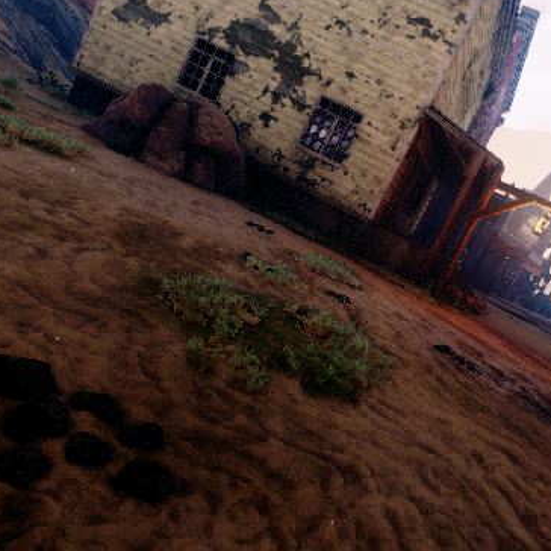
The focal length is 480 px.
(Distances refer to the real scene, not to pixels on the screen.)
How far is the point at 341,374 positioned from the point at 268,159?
35.2ft

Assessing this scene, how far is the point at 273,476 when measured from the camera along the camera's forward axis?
201 cm

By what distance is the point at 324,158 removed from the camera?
12.7 m

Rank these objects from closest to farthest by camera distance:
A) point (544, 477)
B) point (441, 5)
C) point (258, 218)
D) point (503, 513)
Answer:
point (503, 513) < point (544, 477) < point (258, 218) < point (441, 5)

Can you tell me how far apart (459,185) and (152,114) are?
12754 mm

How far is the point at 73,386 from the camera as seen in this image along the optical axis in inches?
81.3

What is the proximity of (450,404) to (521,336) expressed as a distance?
10.3 m

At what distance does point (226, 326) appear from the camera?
322 cm

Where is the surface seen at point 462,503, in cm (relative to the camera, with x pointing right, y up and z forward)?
(96, -118, 235)

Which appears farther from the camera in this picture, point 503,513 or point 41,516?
point 503,513

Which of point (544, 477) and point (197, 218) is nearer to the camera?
point (544, 477)

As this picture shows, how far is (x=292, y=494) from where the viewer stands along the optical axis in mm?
1924

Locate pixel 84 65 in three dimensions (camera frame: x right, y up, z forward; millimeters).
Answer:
(-5434, 6126, 15458)

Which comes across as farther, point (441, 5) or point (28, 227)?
point (441, 5)

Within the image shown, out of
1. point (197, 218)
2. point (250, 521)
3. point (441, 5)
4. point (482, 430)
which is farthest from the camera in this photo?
point (441, 5)

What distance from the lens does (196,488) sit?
5.78 ft

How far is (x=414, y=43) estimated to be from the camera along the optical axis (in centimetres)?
1182

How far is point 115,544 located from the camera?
4.55 feet

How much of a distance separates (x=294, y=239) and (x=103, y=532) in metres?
8.74

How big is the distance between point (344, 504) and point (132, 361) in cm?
120

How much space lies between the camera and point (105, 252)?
3.99m

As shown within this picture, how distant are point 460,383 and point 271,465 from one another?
138 inches

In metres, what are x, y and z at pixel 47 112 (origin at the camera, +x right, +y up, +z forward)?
(-4.64, 3.40, 11.17)
